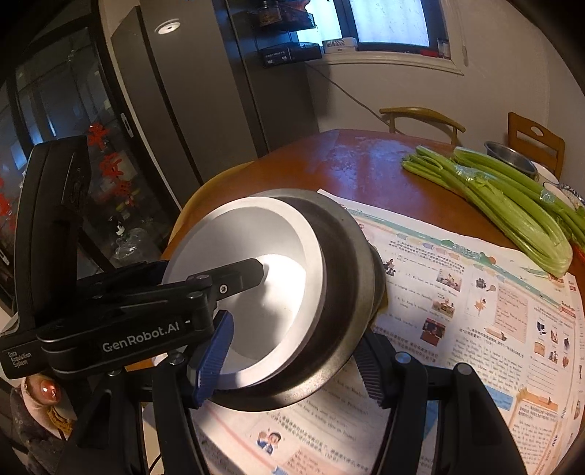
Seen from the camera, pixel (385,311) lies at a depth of 22 cm.
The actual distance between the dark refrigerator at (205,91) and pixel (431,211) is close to 94 cm.
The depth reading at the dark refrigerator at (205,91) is 71 cm.
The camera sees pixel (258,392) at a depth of 9 cm.
